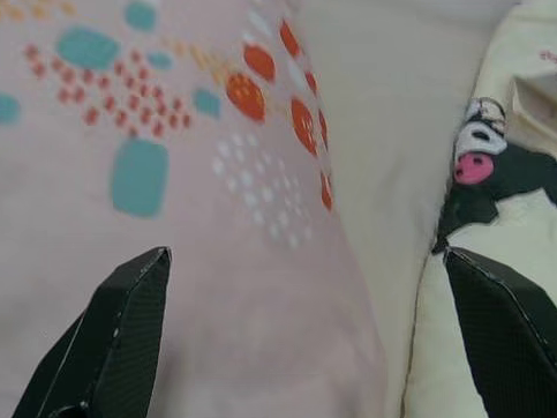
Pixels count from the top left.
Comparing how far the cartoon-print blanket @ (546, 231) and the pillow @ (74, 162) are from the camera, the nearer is the pillow.
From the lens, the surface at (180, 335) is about 17cm away.
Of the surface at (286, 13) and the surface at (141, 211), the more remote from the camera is the surface at (286, 13).
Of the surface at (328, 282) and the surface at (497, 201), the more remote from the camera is the surface at (497, 201).
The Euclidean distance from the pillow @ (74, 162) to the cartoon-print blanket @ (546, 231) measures 37cm.
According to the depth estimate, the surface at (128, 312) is 8cm from the camera.
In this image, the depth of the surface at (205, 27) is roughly 28cm.
